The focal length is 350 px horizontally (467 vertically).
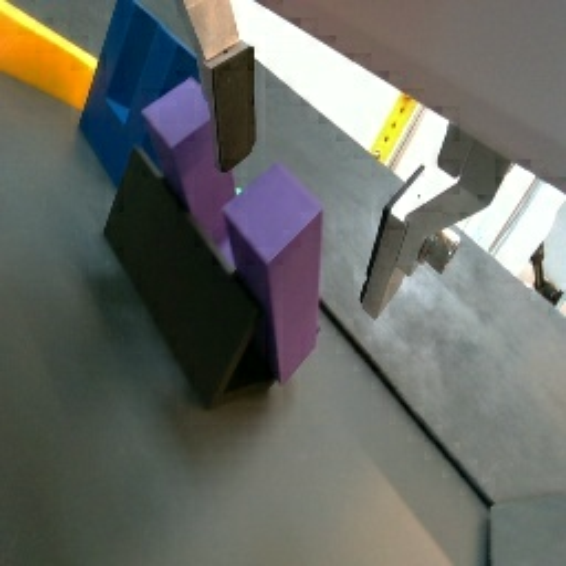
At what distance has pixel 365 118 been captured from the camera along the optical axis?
580mm

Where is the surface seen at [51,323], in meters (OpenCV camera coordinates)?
(-0.097, 0.012, 0.149)

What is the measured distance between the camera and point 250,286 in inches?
6.33

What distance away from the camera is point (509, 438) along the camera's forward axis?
0.323m

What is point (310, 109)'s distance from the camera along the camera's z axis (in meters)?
0.546

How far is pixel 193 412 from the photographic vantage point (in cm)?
16.5

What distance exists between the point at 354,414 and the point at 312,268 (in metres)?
0.142

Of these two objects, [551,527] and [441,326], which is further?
[441,326]

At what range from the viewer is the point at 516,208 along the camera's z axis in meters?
0.454

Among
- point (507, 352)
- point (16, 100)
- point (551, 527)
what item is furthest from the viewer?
point (507, 352)

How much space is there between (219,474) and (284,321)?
59 mm

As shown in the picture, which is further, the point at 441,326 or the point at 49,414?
the point at 441,326

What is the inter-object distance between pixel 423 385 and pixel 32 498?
33.1 cm

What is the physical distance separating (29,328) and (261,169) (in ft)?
1.265

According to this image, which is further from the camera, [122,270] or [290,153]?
[290,153]

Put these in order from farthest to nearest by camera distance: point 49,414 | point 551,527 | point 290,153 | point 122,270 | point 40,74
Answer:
1. point 290,153
2. point 40,74
3. point 551,527
4. point 122,270
5. point 49,414

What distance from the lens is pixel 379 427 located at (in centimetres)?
27.8

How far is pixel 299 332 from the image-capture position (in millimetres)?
188

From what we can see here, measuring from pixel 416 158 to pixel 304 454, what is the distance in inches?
19.96

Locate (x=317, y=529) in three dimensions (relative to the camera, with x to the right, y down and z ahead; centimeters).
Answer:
(1.9, 8.6, 16.2)

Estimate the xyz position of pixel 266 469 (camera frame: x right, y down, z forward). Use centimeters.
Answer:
(-0.5, 6.7, 16.8)

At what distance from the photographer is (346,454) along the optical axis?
22.1cm

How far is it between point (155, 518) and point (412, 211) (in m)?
0.113
